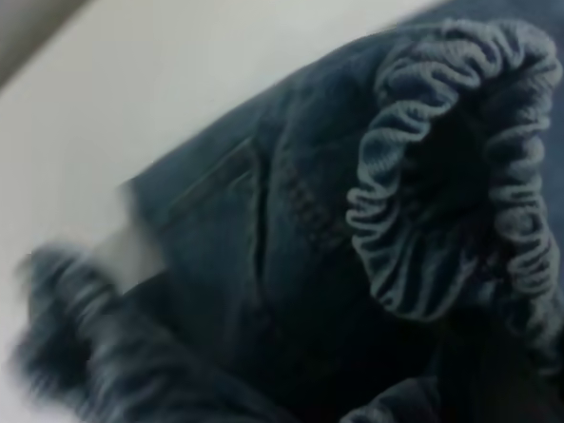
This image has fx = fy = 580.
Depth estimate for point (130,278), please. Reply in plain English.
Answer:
The z-distance from the camera to point (130,278) is 31.1cm.
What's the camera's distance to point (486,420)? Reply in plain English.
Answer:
The distance from the camera to point (486,420) is 8.5cm.
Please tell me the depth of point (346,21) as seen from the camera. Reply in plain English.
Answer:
The estimated depth of point (346,21) from the camera is 33.1cm.
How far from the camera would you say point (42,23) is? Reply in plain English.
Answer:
The range from the camera to point (42,23) is 33.2cm.
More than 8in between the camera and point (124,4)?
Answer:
Yes.
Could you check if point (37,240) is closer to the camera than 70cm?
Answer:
Yes.
